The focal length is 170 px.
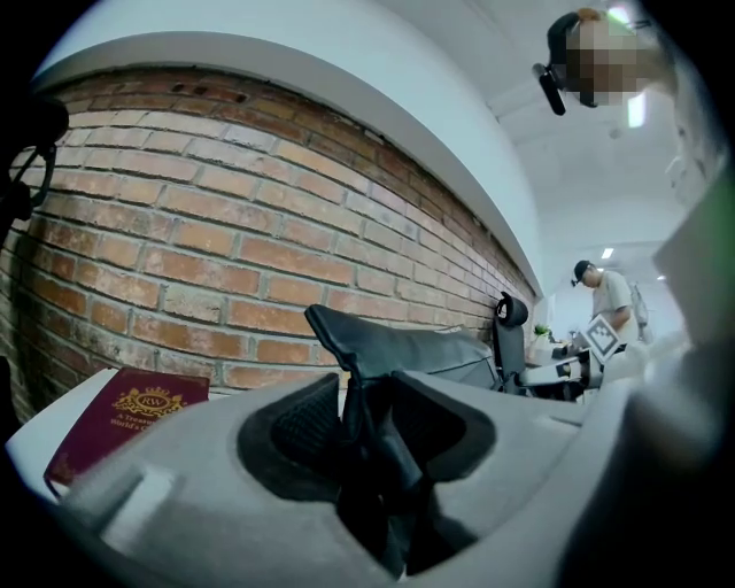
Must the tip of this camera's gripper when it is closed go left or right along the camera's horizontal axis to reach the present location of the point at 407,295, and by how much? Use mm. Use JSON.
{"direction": "right", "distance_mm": 102}

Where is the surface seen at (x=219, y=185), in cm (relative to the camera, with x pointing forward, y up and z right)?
(23.0, 19.6, -27.0)

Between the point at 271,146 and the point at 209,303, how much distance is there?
335 millimetres

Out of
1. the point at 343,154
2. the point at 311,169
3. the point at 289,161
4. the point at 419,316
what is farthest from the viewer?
the point at 419,316

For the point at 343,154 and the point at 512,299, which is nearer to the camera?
the point at 343,154

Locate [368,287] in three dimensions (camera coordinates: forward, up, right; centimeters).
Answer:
(40.3, 1.1, 0.2)

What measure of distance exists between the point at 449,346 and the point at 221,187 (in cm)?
44.8

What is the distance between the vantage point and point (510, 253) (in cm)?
88.5

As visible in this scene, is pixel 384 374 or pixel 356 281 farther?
pixel 356 281

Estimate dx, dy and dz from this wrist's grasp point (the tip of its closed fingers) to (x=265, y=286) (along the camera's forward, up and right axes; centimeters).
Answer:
(17.7, 6.4, -19.1)

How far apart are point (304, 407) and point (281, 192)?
0.36 metres

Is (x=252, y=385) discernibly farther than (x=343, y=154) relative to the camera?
No

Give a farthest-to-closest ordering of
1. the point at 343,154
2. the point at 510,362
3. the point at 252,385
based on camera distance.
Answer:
1. the point at 510,362
2. the point at 343,154
3. the point at 252,385

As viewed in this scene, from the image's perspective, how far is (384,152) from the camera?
42.3 centimetres

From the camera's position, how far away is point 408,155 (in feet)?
1.51

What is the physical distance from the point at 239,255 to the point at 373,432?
0.32 metres

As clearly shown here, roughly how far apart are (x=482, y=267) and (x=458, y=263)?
0.807 feet

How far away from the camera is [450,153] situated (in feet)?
1.27

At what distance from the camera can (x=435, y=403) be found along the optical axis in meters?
0.07

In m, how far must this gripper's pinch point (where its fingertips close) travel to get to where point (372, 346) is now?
0.02

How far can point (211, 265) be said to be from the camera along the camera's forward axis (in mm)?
236

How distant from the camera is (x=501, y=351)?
2.047 feet

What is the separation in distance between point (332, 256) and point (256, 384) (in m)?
0.30

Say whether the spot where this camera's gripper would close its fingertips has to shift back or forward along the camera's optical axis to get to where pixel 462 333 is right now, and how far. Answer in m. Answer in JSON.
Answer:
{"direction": "forward", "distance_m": 0.136}

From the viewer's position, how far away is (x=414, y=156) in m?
0.45

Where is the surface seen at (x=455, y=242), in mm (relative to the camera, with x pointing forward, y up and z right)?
(609, 189, 338)

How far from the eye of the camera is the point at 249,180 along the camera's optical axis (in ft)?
0.85
